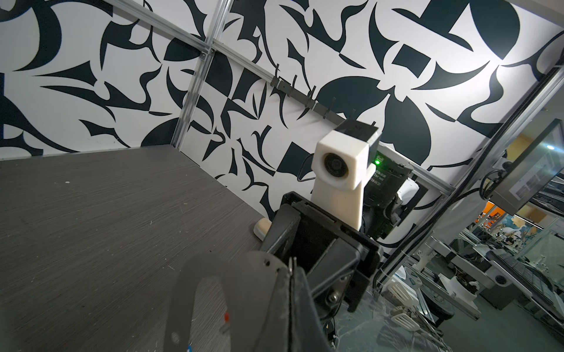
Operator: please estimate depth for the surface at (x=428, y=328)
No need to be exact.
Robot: Maybe 693 mm.
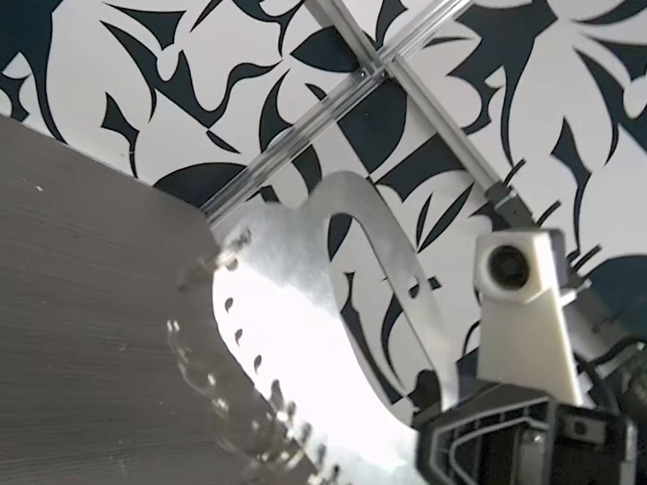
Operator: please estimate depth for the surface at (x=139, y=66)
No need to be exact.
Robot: Maybe 764 mm.
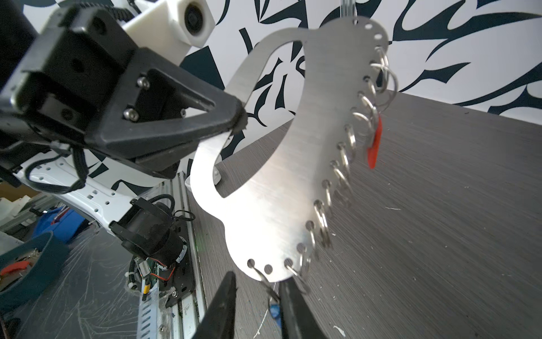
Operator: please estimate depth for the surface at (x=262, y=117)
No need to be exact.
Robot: Maybe 712 mm.
